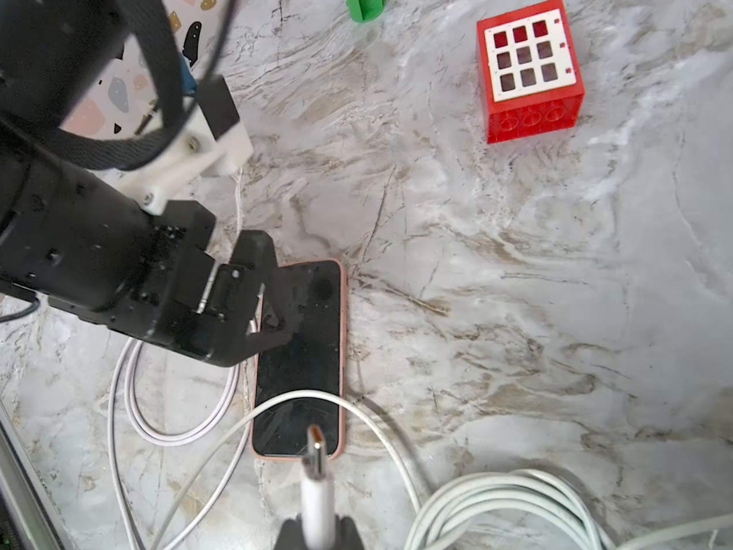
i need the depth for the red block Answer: 11.5 inches
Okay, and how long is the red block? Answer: 3.9 inches
